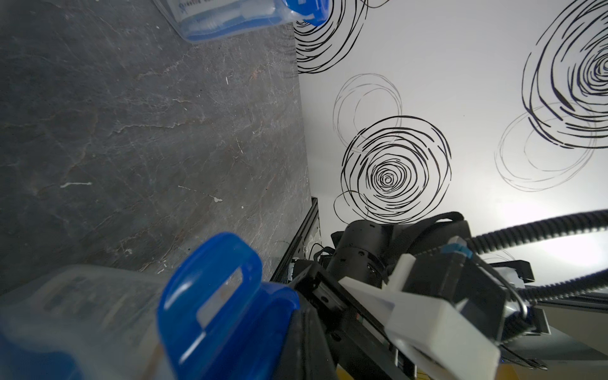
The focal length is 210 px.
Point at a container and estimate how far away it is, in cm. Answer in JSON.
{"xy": [203, 20], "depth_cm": 19.6}
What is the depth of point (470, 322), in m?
0.083
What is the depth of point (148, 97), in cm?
18.3
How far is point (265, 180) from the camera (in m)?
0.390
